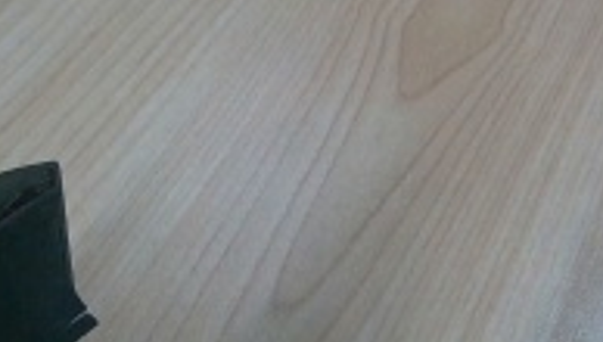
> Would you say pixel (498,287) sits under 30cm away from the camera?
yes
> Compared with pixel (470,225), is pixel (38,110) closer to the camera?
no
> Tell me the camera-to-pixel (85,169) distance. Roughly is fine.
15cm
